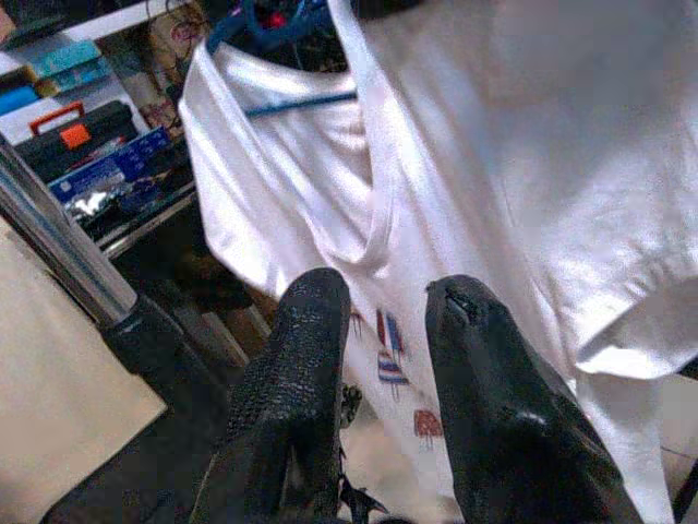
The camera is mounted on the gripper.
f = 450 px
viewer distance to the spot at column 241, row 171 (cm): 37.6
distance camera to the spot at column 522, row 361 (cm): 6.8
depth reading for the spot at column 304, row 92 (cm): 31.4
